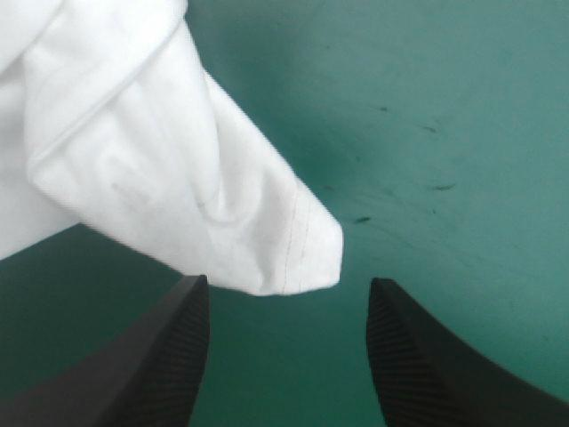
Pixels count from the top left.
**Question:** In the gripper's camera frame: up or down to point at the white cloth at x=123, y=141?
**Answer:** Up

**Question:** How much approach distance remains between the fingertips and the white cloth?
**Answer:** 1.2 inches

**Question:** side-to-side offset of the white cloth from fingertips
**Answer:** 2.0 inches to the left

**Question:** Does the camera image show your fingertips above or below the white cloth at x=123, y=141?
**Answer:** Below

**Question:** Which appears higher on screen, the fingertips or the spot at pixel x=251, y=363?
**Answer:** The fingertips

